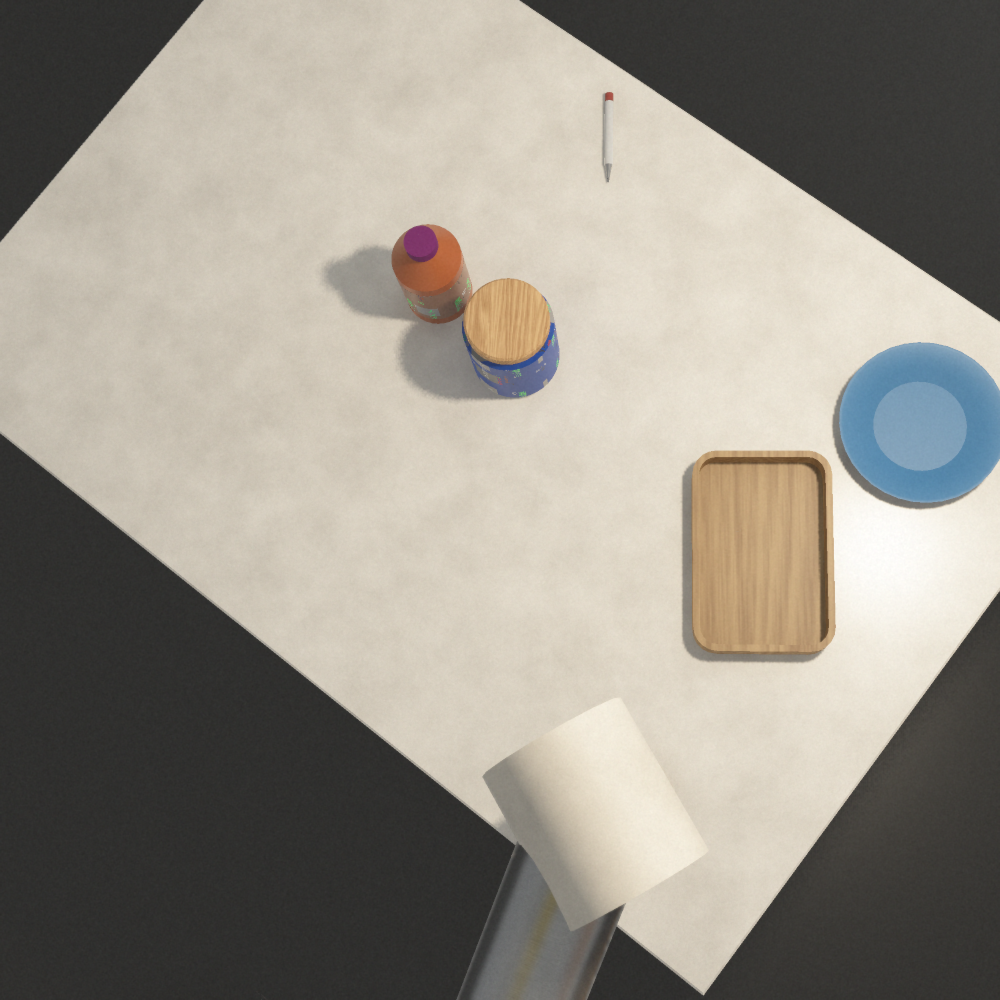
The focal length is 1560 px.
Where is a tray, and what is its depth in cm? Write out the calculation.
Pixel: (763, 552)
Edges: (762, 450), (764, 653)
Span in the image = sqrt((764 - 762)^2 + (653 - 450)^2) = 203 px
Real span ≈ 18.8 cm
Depth = focal length * real span / span in the image = 1560 * 18.8 / 203 = 144.5 cm
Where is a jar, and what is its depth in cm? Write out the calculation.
Pixel: (511, 337)
Edges: (466, 346), (555, 329)
Span in the image = sqrt((555 - 466)^2 + (346 - 329)^2) = 91 px
Real span ≈ 8.2 cm
Depth = focal length * real span / span in the image = 1560 * 8.2 / 91 = 140.6 cm
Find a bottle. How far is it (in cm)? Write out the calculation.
Pixel: (432, 273)
Edges: (400, 284), (465, 263)
Span in the image = sqrt((465 - 400)^2 + (284 - 263)^2) = 68 px
Real span ≈ 6.3 cm
Depth = focal length * real span / span in the image = 1560 * 6.3 / 68 = 144.5 cm
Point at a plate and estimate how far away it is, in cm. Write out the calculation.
Pixel: (922, 422)
Edges: (919, 342), (919, 501)
Span in the image = 501 - 342 = 159 px
Real span ≈ 15.1 cm
Depth = focal length * real span / span in the image = 1560 * 15.1 / 159 = 148.2 cm
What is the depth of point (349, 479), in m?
1.50
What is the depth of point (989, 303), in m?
2.45
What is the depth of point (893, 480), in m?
1.44
